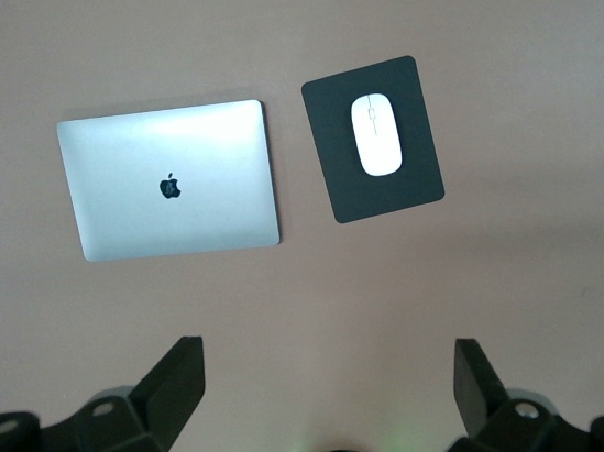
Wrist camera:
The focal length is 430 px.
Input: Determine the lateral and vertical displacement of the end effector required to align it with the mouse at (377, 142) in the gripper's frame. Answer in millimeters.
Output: 40 millimeters to the right; 103 millimeters up.
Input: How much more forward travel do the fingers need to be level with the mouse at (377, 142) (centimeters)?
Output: Roughly 43.0 centimeters.
